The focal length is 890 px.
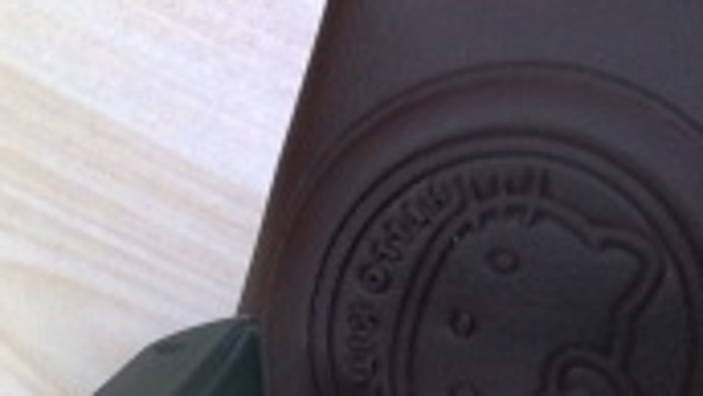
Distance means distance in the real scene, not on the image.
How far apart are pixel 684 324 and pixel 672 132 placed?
0.85 inches

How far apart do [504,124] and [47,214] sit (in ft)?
0.310

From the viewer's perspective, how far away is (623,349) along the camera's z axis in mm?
95

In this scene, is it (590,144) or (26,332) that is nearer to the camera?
(590,144)

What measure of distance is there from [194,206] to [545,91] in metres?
0.071

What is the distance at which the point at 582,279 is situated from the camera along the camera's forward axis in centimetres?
9.8

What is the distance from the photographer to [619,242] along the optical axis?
9.7 centimetres

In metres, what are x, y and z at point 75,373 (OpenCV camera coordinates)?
(-0.047, 0.031, 0.162)

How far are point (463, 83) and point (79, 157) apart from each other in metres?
0.082

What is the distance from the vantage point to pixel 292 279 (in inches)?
4.56

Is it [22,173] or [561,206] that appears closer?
[561,206]

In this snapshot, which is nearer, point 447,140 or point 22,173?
point 447,140

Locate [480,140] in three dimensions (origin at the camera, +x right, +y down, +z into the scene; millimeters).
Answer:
(15, -7, 106)

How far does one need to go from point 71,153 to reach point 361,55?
0.234 feet

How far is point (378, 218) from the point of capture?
0.364 ft

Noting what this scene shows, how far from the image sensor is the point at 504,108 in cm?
10.5

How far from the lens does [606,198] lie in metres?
0.098

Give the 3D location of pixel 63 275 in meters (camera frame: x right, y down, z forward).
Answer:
(-0.049, 0.014, 0.165)

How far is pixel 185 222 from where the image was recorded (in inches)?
6.08

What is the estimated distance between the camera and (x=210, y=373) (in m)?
0.087
